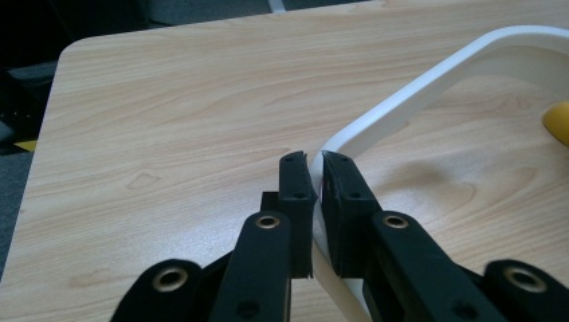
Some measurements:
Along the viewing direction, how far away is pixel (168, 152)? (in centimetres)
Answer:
Maybe 21.1 centimetres.
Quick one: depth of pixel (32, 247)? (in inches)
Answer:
Close to 6.8 inches.
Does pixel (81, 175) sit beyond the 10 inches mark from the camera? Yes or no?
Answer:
no
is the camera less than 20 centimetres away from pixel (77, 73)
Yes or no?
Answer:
no
